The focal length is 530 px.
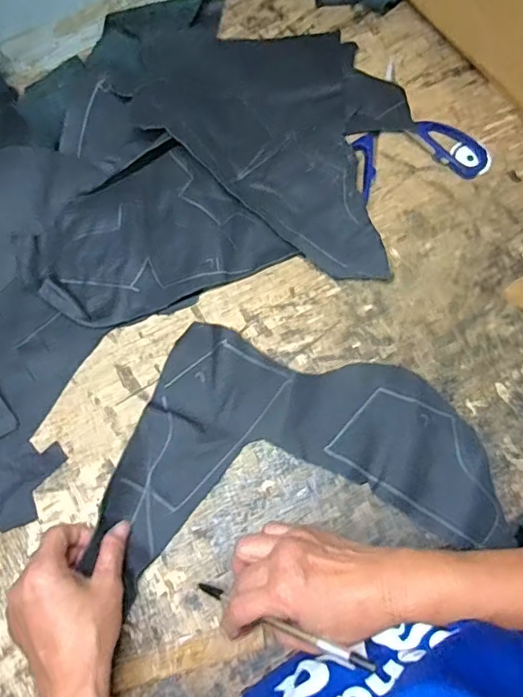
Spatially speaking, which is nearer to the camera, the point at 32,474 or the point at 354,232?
the point at 32,474

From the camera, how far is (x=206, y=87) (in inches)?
20.86

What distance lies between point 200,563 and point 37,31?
0.543 meters

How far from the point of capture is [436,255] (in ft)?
1.641

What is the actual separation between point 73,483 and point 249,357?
0.178 meters

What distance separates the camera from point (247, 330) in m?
0.476

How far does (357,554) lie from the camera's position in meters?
0.362

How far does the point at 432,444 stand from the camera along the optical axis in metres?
0.444

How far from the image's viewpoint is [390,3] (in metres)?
0.567

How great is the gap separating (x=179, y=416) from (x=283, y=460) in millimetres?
94

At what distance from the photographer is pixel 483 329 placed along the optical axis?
478 millimetres

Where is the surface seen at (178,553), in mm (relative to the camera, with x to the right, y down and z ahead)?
(-65, 161, 420)

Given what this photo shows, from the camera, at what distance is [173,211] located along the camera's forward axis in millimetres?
501

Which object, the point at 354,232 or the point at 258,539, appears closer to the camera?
the point at 258,539

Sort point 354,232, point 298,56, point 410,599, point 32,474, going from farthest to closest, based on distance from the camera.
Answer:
1. point 298,56
2. point 354,232
3. point 32,474
4. point 410,599

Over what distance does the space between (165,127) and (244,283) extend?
0.160 meters

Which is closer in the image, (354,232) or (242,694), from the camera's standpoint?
(242,694)

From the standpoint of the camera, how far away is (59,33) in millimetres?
560

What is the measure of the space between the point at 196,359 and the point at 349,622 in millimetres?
235

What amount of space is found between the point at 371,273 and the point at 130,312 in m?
0.217

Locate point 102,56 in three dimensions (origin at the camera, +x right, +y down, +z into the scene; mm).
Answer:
(-160, -295, 538)

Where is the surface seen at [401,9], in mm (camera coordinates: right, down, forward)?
(152, -367, 579)

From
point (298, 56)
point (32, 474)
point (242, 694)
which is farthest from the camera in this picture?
point (298, 56)
